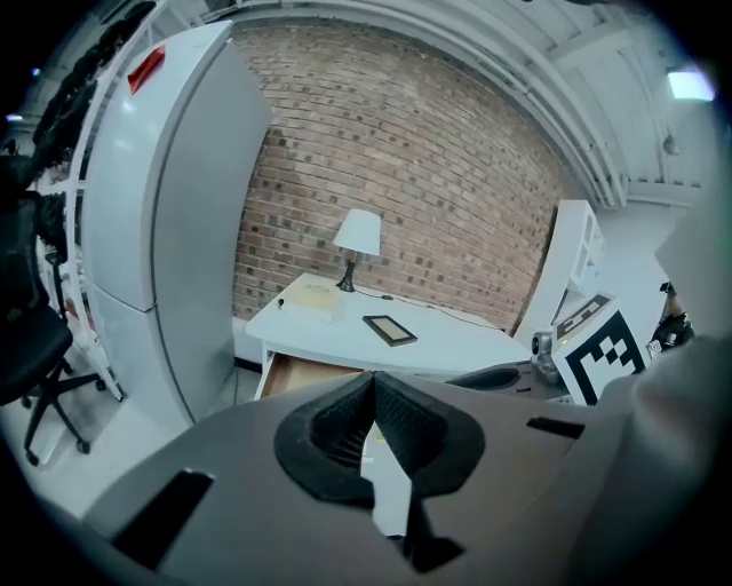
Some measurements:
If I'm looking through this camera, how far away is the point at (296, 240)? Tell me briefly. The distance between the lens and the point at (296, 240) is 0.842 m.
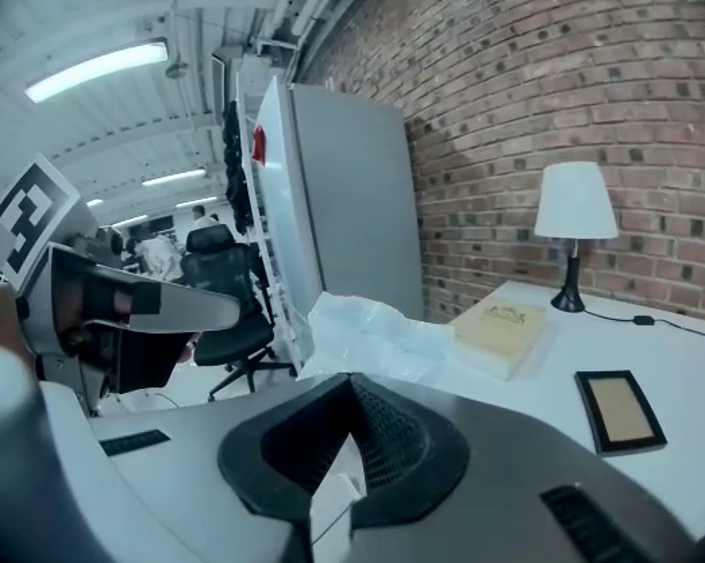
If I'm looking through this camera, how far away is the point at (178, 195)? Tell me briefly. The distance between the lens and the point at (178, 195) is 3.810 m.
